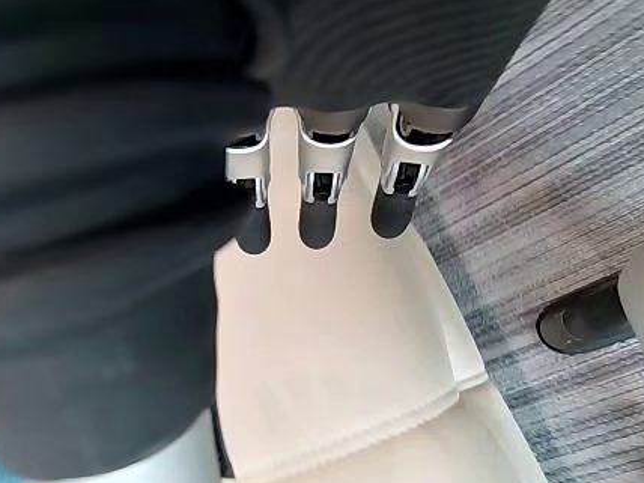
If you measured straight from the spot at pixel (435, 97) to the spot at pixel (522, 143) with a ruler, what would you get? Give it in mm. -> About 562 millimeters
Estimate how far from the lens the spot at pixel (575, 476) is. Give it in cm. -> About 54.0 centimeters
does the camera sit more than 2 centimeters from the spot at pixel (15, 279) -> Yes
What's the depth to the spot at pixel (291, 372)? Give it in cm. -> About 26.8 centimeters
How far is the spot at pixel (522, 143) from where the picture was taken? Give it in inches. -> About 24.0 inches
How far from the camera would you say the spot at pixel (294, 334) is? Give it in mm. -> About 276 millimeters
